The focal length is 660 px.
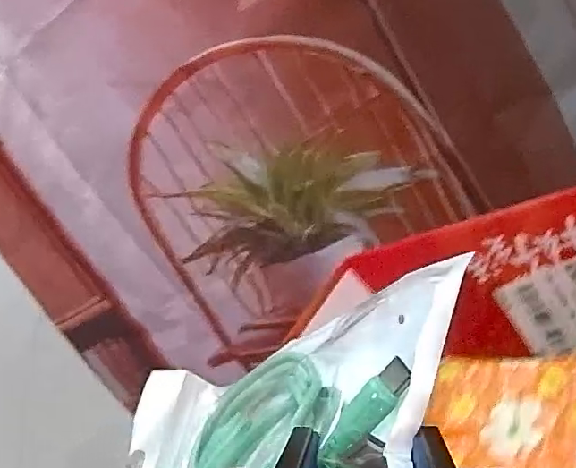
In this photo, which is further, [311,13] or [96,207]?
[96,207]

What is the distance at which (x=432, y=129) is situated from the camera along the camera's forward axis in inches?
24.80

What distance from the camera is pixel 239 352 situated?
91.7 cm

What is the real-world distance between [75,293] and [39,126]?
27.9cm

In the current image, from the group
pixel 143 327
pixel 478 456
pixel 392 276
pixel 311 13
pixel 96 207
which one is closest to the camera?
pixel 478 456

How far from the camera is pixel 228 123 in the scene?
0.723m

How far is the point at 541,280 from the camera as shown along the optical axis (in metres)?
0.395

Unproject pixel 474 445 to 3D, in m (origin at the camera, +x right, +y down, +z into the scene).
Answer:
(0.097, 0.111, 0.331)

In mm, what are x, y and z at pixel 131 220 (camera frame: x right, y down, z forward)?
(-207, -19, 864)

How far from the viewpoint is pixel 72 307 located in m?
1.019

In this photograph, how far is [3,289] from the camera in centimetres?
119.9

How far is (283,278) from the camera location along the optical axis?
811mm

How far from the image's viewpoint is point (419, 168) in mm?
659

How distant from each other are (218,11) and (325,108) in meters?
0.149

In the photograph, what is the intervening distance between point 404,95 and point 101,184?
1.405 ft

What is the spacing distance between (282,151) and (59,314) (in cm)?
53.9

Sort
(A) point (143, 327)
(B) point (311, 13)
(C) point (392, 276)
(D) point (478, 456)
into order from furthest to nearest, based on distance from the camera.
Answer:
(A) point (143, 327)
(B) point (311, 13)
(C) point (392, 276)
(D) point (478, 456)

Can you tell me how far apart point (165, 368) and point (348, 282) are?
602 millimetres

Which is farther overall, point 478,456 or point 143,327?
point 143,327

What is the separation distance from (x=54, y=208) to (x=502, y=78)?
2.087 ft

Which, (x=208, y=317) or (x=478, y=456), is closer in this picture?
(x=478, y=456)

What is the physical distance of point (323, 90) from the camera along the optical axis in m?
0.657

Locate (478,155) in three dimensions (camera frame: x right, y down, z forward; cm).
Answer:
(18.2, -7.8, 62.6)
